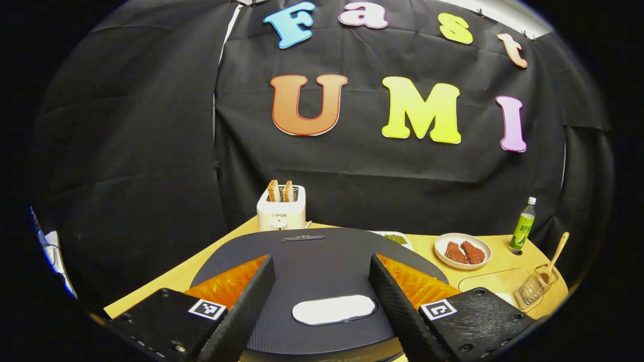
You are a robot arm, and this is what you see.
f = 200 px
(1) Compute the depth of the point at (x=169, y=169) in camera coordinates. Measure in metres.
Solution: The z-distance from the camera to the point at (x=169, y=169) is 0.602m.
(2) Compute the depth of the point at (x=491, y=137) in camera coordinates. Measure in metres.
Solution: The z-distance from the camera to the point at (x=491, y=137) is 0.616m.
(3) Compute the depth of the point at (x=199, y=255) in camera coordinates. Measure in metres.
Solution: The z-distance from the camera to the point at (x=199, y=255) is 0.409m.
